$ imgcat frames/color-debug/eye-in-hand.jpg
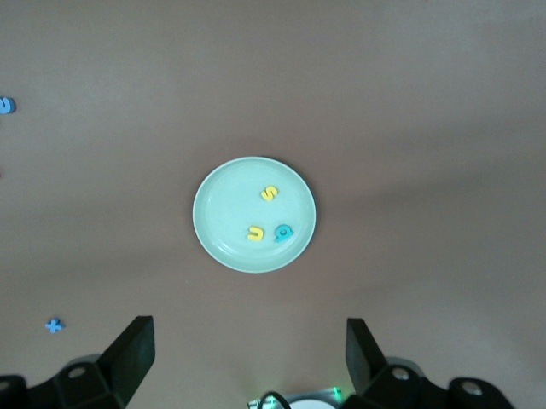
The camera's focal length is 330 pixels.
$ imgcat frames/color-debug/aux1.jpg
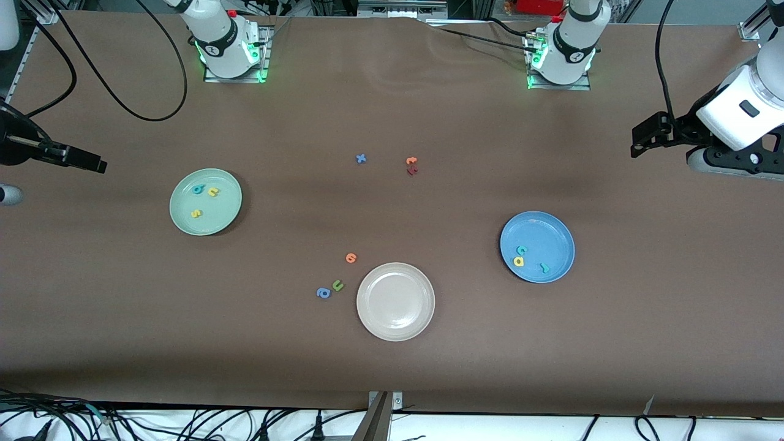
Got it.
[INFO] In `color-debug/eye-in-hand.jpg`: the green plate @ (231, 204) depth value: 54.7 centimetres
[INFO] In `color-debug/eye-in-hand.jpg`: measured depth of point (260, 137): 51.4 centimetres
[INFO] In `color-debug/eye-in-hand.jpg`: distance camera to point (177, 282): 59.6 centimetres
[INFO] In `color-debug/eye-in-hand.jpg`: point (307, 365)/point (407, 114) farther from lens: point (307, 365)
